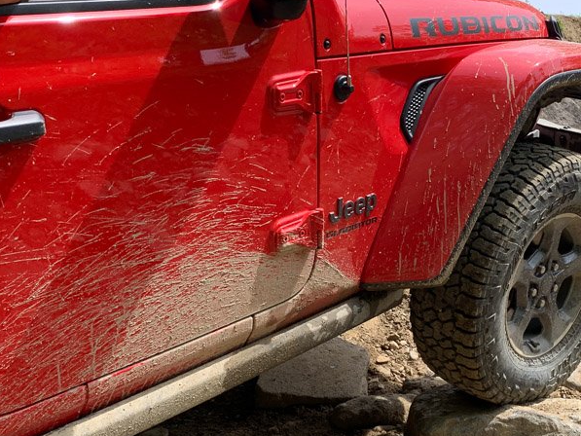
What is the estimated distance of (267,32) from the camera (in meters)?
2.18

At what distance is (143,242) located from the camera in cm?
203

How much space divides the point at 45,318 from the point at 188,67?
1.94 ft

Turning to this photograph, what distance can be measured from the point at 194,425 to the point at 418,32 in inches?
64.8

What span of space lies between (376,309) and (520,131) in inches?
27.6

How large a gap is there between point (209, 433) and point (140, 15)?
1.82 m

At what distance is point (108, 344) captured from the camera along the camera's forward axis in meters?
2.05

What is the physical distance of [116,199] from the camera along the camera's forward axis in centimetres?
195

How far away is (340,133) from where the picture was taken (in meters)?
2.42

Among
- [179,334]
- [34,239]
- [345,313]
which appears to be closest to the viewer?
[34,239]

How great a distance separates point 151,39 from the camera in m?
1.96

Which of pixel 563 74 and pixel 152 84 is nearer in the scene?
pixel 152 84

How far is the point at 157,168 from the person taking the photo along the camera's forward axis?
6.58 ft

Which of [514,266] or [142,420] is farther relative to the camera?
[514,266]

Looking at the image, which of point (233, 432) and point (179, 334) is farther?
point (233, 432)

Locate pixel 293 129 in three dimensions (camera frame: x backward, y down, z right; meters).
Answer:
(-2.28, -0.21, 0.01)

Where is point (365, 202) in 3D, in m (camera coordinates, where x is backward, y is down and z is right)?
(-2.55, -0.04, 0.20)

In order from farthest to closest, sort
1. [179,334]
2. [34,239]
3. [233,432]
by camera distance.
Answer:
[233,432]
[179,334]
[34,239]

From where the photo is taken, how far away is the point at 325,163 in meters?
2.40

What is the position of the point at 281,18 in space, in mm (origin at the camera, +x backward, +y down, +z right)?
(-2163, -449, -17)

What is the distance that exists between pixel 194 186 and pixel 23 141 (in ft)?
1.39

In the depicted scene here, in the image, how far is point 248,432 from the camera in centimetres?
336

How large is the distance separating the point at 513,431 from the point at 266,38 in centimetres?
148
